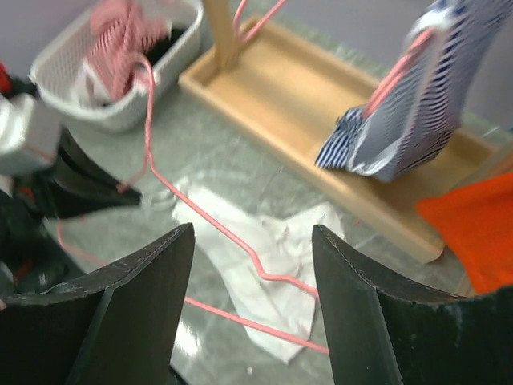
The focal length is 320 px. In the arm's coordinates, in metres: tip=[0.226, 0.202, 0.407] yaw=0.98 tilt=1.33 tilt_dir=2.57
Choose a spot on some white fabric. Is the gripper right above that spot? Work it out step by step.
White fabric: pixel (276, 305)
Spot straight below the gripper: (280, 308)
Gap right in the image ≈ -0.006 m
Gap up in the image ≈ 0.005 m
Image right, in the arm's axes = (cos(yaw), sin(yaw)) = (cos(0.98), sin(0.98)) = (0.557, 0.830)
Image up, in the arm's axes = (-sin(yaw), cos(yaw)) = (-0.830, 0.557)
Move = gap right × image right + gap up × image up = -0.006 × (0.557, 0.830) + 0.005 × (-0.830, 0.557) = (-0.007, -0.002) m
New position = tip + move = (0.226, 0.202) + (-0.007, -0.002) = (0.219, 0.200) m
Length of the move = √((-0.007)² + (-0.002)²) = 0.007 m
Lined up (within 0.02 m)? 0.007 < 0.02, so yes
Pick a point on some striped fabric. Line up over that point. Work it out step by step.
Striped fabric: pixel (412, 126)
Spot straight below the gripper: (280, 308)
Gap right in the image ≈ 0.136 m
Gap up in the image ≈ 0.135 m
Image right, in the arm's axes = (cos(yaw), sin(yaw)) = (cos(0.98), sin(0.98)) = (0.557, 0.830)
Image up, in the arm's axes = (-sin(yaw), cos(yaw)) = (-0.830, 0.557)
Move = gap right × image right + gap up × image up = 0.136 × (0.557, 0.830) + 0.135 × (-0.830, 0.557) = (-0.036, 0.188) m
New position = tip + move = (0.226, 0.202) + (-0.036, 0.188) = (0.190, 0.390) m
Length of the move = √((-0.036)² + 0.188²) = 0.191 m
Lined up to begin with (within 0.02 m)? 0.191 ≥ 0.02, so no
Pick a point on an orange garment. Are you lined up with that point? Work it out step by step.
Orange garment: pixel (473, 216)
Spot straight below the gripper: (280, 308)
Gap right in the image ≈ 0.215 m
Gap up in the image ≈ 0.073 m
Image right, in the arm's axes = (cos(yaw), sin(yaw)) = (cos(0.98), sin(0.98)) = (0.557, 0.830)
Image up, in the arm's axes = (-sin(yaw), cos(yaw)) = (-0.830, 0.557)
Move = gap right × image right + gap up × image up = 0.215 × (0.557, 0.830) + 0.073 × (-0.830, 0.557) = (0.059, 0.219) m
New position = tip + move = (0.226, 0.202) + (0.059, 0.219) = (0.285, 0.421) m
Length of the move = √(0.059² + 0.219²) = 0.227 m
Lined up (within 0.02 m)? 0.227 ≥ 0.02, so no
